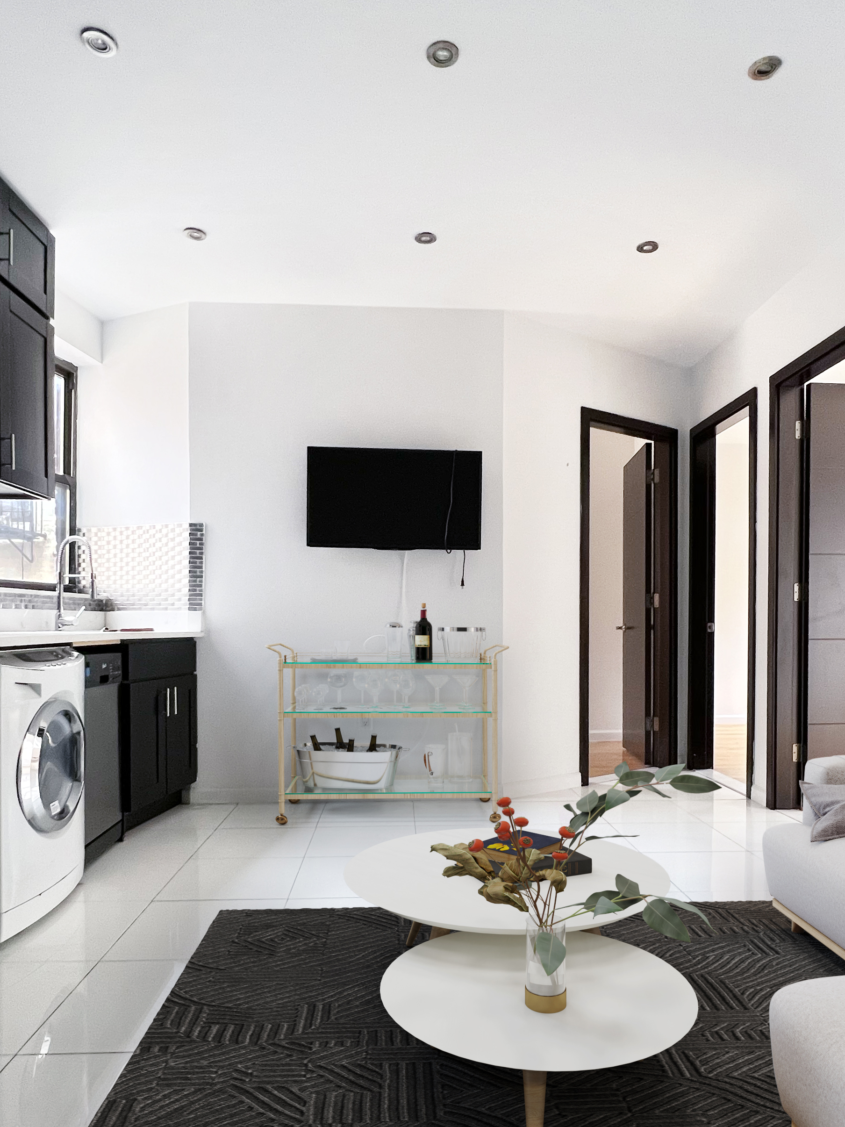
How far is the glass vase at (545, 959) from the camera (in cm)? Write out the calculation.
Endpoints: (547, 929), (545, 1013)
Actual size ≈ 16.9 cm
Size in the image = sqrt((547 - 545)^2 + (1013 - 929)^2) = 84 px
Focal length ≈ 780 px
Depth = focal length * actual size / size in the image = 780 * 16.9 / 84 = 156.9 cm
